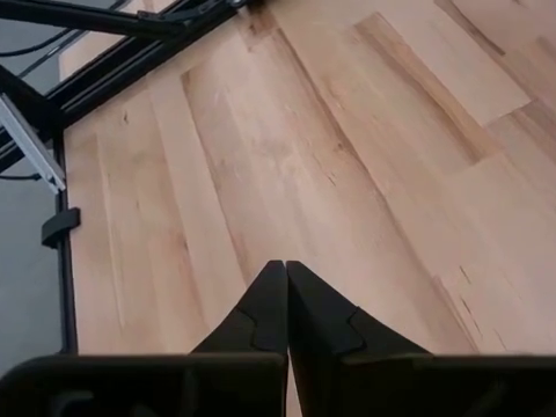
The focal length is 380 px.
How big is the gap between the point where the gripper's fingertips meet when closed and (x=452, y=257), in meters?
0.213

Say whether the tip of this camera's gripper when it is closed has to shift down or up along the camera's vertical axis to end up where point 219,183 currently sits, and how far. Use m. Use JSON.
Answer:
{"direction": "up", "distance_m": 0.045}

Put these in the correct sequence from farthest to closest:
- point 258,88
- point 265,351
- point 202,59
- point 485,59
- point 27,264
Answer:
point 27,264 > point 202,59 > point 258,88 > point 485,59 > point 265,351

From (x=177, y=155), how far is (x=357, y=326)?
0.387 m

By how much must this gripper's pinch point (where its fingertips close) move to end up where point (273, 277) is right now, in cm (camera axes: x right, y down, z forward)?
(-0.5, -0.3, -1.8)

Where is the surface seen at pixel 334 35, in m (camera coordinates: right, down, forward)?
(0.060, -0.187, 0.409)

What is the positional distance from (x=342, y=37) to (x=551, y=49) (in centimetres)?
18.4

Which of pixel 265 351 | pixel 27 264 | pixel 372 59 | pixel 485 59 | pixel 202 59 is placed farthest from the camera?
pixel 27 264

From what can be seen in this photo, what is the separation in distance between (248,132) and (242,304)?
0.340 metres

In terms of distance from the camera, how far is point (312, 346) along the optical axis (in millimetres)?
74

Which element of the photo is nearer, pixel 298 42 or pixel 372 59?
pixel 372 59

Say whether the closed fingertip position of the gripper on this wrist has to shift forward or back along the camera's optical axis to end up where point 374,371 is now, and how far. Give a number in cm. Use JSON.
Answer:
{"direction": "back", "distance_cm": 6.0}

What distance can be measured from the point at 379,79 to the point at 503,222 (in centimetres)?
17.3

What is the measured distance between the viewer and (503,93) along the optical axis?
12.51 inches

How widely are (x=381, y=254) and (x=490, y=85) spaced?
171 mm

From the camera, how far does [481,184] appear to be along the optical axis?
0.296 metres

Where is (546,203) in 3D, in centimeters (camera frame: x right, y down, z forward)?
(18.9, -0.4, 27.5)

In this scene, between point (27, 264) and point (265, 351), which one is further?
point (27, 264)

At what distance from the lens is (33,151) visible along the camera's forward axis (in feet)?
1.520

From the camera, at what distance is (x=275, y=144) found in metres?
0.380

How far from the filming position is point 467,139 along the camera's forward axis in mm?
313

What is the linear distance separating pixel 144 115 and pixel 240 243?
9.45 inches

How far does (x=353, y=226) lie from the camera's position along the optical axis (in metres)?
0.318

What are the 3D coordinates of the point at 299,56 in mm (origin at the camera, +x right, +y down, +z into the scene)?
(23, -168, 416)

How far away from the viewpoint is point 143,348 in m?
0.343

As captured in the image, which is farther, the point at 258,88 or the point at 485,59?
the point at 258,88

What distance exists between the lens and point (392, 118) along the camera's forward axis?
1.133 feet
